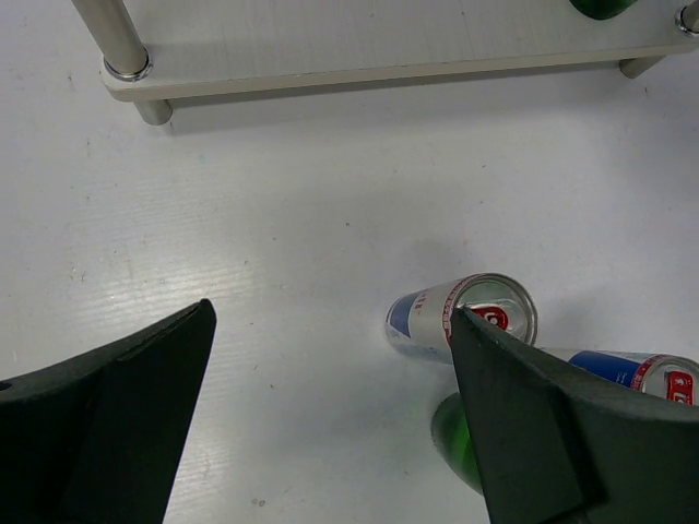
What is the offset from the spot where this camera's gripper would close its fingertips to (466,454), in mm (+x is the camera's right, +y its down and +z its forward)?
(84, 107, 130)

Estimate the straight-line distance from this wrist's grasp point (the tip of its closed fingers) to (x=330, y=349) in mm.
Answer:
195

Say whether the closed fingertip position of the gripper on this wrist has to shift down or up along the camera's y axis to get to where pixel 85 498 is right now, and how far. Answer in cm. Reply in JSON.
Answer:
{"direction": "down", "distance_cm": 2.6}

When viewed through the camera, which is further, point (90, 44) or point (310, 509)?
point (90, 44)

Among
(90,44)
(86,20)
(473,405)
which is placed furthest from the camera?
(90,44)

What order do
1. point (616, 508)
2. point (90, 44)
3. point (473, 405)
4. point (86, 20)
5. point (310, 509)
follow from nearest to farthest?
point (616, 508)
point (473, 405)
point (86, 20)
point (310, 509)
point (90, 44)

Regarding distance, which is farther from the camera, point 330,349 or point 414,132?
point 414,132

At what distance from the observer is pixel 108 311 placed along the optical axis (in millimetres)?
315

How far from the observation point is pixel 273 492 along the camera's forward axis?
31.6 centimetres

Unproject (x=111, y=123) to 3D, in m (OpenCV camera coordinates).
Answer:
(-0.187, -0.111, 0.335)

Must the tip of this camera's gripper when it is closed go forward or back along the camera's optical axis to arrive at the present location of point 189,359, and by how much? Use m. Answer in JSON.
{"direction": "back", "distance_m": 0.022}

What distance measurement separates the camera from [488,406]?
110mm

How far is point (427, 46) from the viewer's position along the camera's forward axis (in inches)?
12.59

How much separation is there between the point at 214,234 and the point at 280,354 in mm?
107

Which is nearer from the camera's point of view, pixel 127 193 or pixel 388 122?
pixel 127 193

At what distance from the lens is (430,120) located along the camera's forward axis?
0.383 metres

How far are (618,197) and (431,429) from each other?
282 mm

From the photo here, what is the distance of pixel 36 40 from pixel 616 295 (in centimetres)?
53.6

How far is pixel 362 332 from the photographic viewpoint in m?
0.345

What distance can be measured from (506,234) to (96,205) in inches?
13.30

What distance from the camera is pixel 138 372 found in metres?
0.096

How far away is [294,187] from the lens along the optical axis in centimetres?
35.3

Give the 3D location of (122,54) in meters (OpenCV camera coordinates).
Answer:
(-0.138, -0.129, 0.259)

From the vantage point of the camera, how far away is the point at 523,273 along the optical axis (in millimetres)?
376

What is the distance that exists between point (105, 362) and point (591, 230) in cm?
41.5

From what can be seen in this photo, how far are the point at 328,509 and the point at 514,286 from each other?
22.2 centimetres

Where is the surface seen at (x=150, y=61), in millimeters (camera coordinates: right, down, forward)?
(-131, -135, 281)
